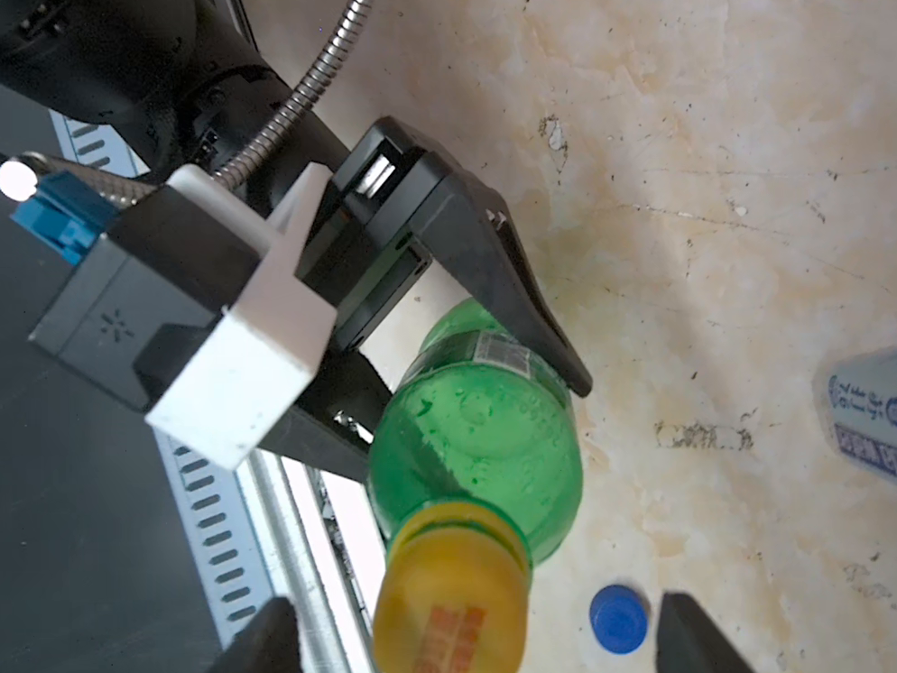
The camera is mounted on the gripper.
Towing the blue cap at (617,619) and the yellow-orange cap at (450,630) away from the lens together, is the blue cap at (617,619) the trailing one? No
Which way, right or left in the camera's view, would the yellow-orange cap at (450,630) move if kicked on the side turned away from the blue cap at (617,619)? Right
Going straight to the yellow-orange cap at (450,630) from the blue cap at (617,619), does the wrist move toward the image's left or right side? Left
